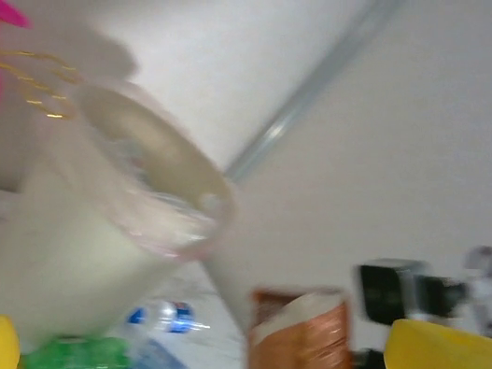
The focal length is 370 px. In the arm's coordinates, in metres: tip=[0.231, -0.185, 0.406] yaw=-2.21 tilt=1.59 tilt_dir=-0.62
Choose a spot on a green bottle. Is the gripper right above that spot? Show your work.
Green bottle: at (73, 360)
Spot straight below the gripper: below the image
Error right in the image ≈ 0.057 m
Error up in the image ≈ 0.248 m
Image right, in the arm's axes = (cos(yaw), sin(yaw)) = (cos(-2.21), sin(-2.21)) = (-0.597, -0.803)
Image up, in the arm's axes = (-sin(yaw), cos(yaw)) = (0.803, -0.597)
Move = error right × image right + error up × image up = 0.057 × (-0.597, -0.803) + 0.248 × (0.803, -0.597) = (0.165, -0.194) m
Goal = tip + move = (0.231, -0.185) + (0.165, -0.194) = (0.396, -0.379) m
Length of the move = √(0.165² + (-0.194)²) = 0.255 m
Lined up (within 0.02 m)? 0.255 ≥ 0.02, so no
